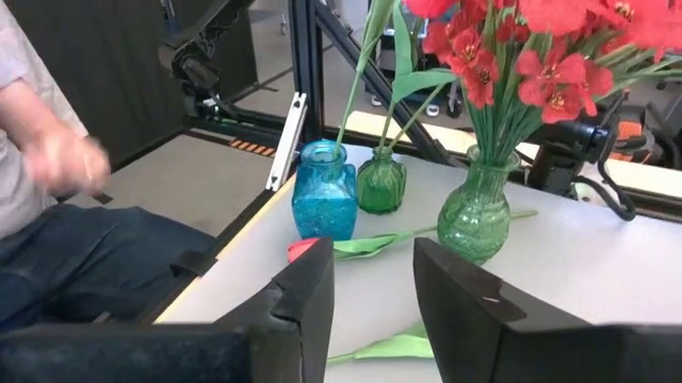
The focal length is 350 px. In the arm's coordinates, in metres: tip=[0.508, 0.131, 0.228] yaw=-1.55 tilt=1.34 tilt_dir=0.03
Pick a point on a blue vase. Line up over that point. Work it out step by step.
Blue vase: pixel (324, 196)
Going straight down, the gripper lands: below the image
Error right in the image ~ -0.032 m
Error up in the image ~ 0.205 m
Image right, in the arm's axes = (cos(yaw), sin(yaw)) = (cos(-1.55), sin(-1.55)) = (0.021, -1.000)
Image up, in the arm's axes = (-sin(yaw), cos(yaw)) = (1.000, 0.021)
Move = error right * image right + error up * image up = -0.032 * (0.021, -1.000) + 0.205 * (1.000, 0.021) = (0.204, 0.036) m
Target = tip + move = (0.508, 0.131) + (0.204, 0.036) = (0.712, 0.167) m
Length of the move = sqrt(0.204**2 + 0.036**2) = 0.207 m
Already lined up (within 0.02 m)? 0.207 >= 0.02, so no
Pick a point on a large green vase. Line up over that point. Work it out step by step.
Large green vase: pixel (476, 217)
Going straight down, the gripper lands: below the image
Error right in the image ~ 0.123 m
Error up in the image ~ 0.197 m
Image right, in the arm's axes = (cos(yaw), sin(yaw)) = (cos(-1.55), sin(-1.55)) = (0.021, -1.000)
Image up, in the arm's axes = (-sin(yaw), cos(yaw)) = (1.000, 0.021)
Move = error right * image right + error up * image up = 0.123 * (0.021, -1.000) + 0.197 * (1.000, 0.021) = (0.200, -0.119) m
Target = tip + move = (0.508, 0.131) + (0.200, -0.119) = (0.708, 0.012) m
Length of the move = sqrt(0.200**2 + (-0.119)**2) = 0.233 m
Already lined up (within 0.02 m)? 0.233 >= 0.02, so no
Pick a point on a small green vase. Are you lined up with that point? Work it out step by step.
Small green vase: pixel (380, 183)
Going straight down, the gripper lands: below the image
Error right in the image ~ 0.034 m
Error up in the image ~ 0.291 m
Image right, in the arm's axes = (cos(yaw), sin(yaw)) = (cos(-1.55), sin(-1.55)) = (0.021, -1.000)
Image up, in the arm's axes = (-sin(yaw), cos(yaw)) = (1.000, 0.021)
Move = error right * image right + error up * image up = 0.034 * (0.021, -1.000) + 0.291 * (1.000, 0.021) = (0.292, -0.028) m
Target = tip + move = (0.508, 0.131) + (0.292, -0.028) = (0.800, 0.103) m
Length of the move = sqrt(0.292**2 + (-0.028)**2) = 0.293 m
Lined up (within 0.02 m)? 0.293 >= 0.02, so no
